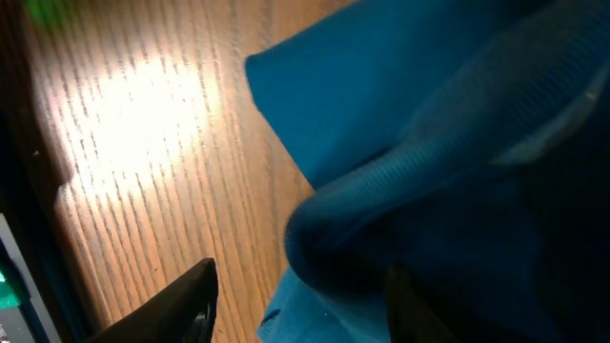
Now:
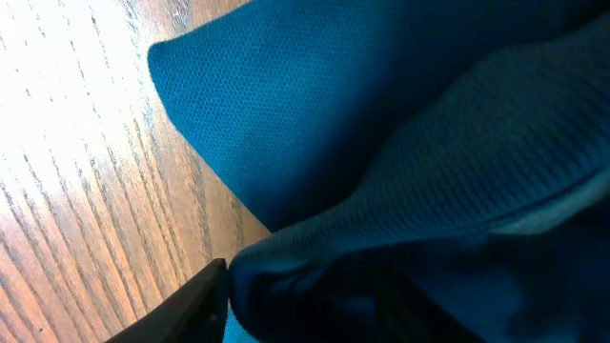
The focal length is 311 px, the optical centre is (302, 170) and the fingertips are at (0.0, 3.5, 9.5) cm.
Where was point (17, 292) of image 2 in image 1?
[146, 236]
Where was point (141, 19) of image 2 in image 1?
[241, 47]
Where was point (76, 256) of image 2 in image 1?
[184, 214]
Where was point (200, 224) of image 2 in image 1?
[270, 194]
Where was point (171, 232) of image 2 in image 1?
[248, 199]
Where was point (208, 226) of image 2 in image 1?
[275, 196]
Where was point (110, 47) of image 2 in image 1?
[220, 65]
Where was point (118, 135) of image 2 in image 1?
[220, 124]
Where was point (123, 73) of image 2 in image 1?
[226, 82]
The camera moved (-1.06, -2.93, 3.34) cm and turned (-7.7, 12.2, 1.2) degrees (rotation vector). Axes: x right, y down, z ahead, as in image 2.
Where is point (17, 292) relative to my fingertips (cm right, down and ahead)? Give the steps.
Same point in image 1: (146, 236)
Lens distortion: small
With the camera's turn undone = (146, 236) rotated by (7.7, -12.2, -1.2) degrees = (58, 204)
Disparity in y = 204 - 292 = -88 px
Pixels from centre = 204 - 170 = 34 px
Depth = (focal length × move down - pixels from centre × move ahead) / disparity = (311 × (-2.93) - 34 × 3.34) / (-88) = (-911.23 - 113.56) / (-88) = -1024.79 / (-88) = 11.6 cm
Right of the camera = (x - centre x) × depth / focal length = (17 - 302) × 11.6 / 311 = -10.6 cm
Down from the camera = (y - centre y) × depth / focal length = (292 - 170) × 11.6 / 311 = 4.6 cm
Offset = (right, down, depth) - fingertips = (-10.6, 4.6, 11.6) - (0.0, 3.5, 9.5) = (-10.6, 1.1, 2.1) cm
Is that point where the fingertips would close? no
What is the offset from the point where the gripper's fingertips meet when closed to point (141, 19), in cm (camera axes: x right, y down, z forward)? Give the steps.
Same point in image 1: (241, 47)
Lens distortion: small
With the camera's turn undone = (241, 47) rotated by (7.7, -12.2, -1.2) degrees = (157, -14)
Disparity in y = -14 - 19 = -33 px
Pixels from centre = -14 - 170 = -184 px
Depth = (focal length × move down - pixels from centre × move ahead) / disparity = (311 × (-2.93) - (-184) × 3.34) / (-33) = (-911.23 - (-614.56)) / (-33) = -296.67 / (-33) = 9.0 cm
Right of the camera = (x - centre x) × depth / focal length = (141 - 302) × 9.0 / 311 = -4.7 cm
Down from the camera = (y - centre y) × depth / focal length = (19 - 170) × 9.0 / 311 = -4.4 cm
Offset = (right, down, depth) - fingertips = (-4.7, -4.4, 9.0) - (0.0, 3.5, 9.5) = (-4.7, -7.9, -0.5) cm
Is that point where the fingertips would close? no
